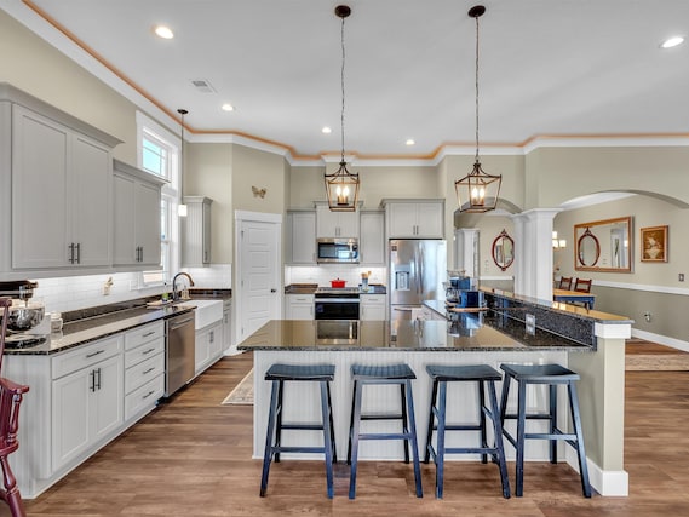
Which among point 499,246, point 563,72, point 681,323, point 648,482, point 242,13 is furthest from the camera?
point 499,246

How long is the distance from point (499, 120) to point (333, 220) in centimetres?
282

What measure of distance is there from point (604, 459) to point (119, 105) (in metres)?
5.10

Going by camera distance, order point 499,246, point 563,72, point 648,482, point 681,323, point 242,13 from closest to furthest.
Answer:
point 648,482 < point 242,13 < point 563,72 < point 681,323 < point 499,246

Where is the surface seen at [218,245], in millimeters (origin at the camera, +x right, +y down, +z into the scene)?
(-1807, -189, 5528)

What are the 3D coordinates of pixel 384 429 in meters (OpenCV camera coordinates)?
(0.28, 1.19, 2.67)

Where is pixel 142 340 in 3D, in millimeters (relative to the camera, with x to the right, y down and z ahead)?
(-1700, 693, 3245)

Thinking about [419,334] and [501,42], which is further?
[501,42]

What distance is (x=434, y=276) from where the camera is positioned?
230 inches

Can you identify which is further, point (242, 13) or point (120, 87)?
point (120, 87)

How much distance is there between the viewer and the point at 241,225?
5.65m

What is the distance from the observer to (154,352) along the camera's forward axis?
3.46 metres

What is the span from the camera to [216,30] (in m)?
3.14

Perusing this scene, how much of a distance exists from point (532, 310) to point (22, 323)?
3.58 meters

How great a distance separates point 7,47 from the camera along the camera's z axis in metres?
2.75

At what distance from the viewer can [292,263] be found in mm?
6440

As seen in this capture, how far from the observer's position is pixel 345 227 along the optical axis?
629 centimetres

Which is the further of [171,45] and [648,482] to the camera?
[171,45]

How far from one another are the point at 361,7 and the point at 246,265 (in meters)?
3.83

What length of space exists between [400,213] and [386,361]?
12.3ft

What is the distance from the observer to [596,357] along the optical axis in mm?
2356

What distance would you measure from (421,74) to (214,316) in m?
3.65

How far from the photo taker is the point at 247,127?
210 inches
